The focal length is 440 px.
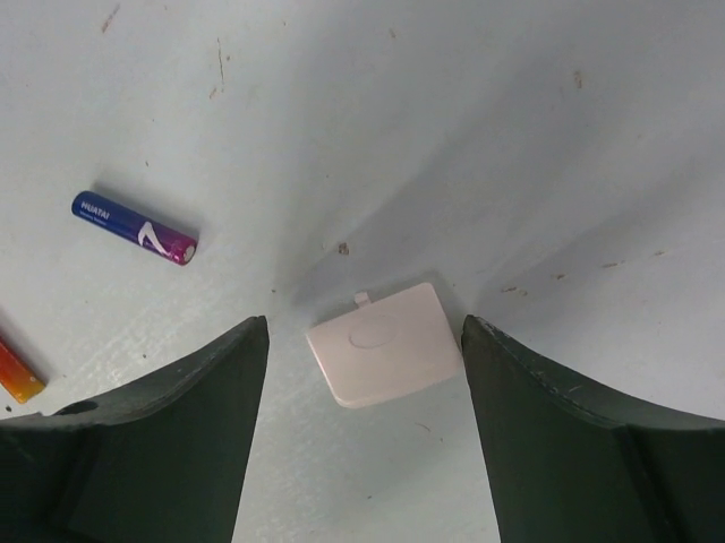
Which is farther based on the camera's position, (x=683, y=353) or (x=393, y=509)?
(x=393, y=509)

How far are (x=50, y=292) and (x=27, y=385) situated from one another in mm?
43

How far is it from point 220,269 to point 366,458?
93mm

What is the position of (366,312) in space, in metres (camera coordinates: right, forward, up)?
(0.000, 0.156, -0.014)

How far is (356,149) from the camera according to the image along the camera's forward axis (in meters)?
0.142

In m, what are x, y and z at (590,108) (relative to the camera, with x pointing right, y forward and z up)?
(0.065, 0.128, 0.049)

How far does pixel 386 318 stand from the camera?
155 millimetres

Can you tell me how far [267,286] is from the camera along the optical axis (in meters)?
0.160

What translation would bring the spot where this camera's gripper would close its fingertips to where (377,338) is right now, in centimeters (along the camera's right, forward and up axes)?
(0.5, 0.8, -0.6)

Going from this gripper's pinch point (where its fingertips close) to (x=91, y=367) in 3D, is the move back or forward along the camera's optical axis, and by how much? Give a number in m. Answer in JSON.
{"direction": "forward", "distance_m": 0.034}

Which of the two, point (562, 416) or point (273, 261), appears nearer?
point (562, 416)

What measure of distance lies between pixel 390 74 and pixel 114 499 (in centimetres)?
12.5

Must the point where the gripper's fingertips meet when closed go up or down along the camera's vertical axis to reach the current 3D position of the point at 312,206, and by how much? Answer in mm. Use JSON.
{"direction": "up", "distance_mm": 40}

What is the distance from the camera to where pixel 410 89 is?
13.4 centimetres

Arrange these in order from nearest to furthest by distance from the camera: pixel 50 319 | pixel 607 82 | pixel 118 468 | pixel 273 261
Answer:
pixel 118 468, pixel 607 82, pixel 273 261, pixel 50 319

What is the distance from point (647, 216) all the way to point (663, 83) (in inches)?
1.49

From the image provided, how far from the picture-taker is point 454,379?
160 millimetres

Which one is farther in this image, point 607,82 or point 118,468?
point 607,82

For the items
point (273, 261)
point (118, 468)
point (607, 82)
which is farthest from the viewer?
point (273, 261)

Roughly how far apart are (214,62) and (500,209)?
10.2cm

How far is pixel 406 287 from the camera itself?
0.501 ft

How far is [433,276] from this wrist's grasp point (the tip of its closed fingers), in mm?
28

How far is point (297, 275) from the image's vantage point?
157 millimetres

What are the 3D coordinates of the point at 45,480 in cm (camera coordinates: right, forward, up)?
(-3.8, 5.2, -2.4)

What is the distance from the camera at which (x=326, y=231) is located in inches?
5.95

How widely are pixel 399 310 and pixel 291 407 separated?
0.199 feet

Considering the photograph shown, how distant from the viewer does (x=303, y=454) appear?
0.180 meters
